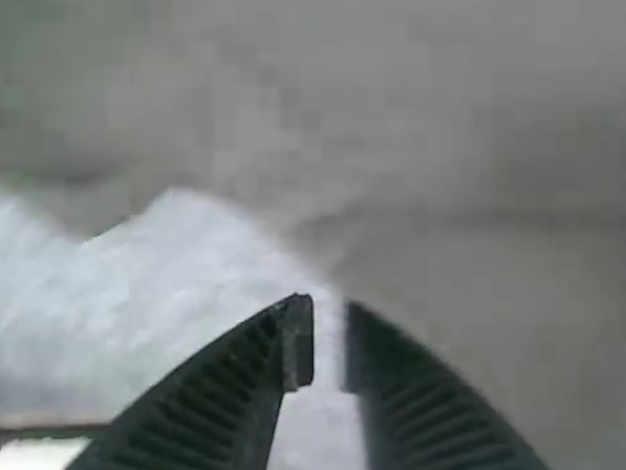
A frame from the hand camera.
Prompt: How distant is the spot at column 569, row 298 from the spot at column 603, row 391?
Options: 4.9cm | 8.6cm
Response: 4.9cm

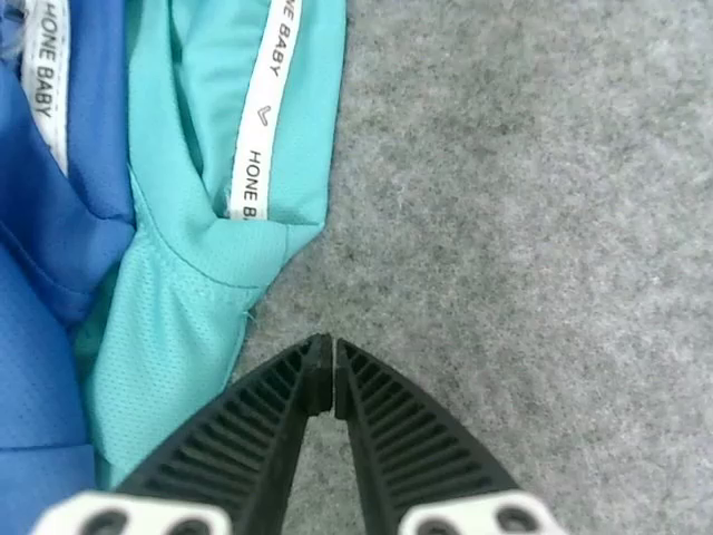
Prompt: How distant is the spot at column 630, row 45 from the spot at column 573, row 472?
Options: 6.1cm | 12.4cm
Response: 12.4cm

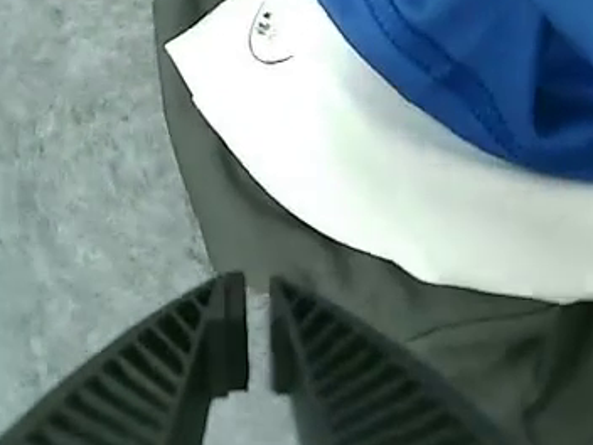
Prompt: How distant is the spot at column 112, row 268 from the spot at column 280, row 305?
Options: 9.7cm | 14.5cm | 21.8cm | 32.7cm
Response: 14.5cm

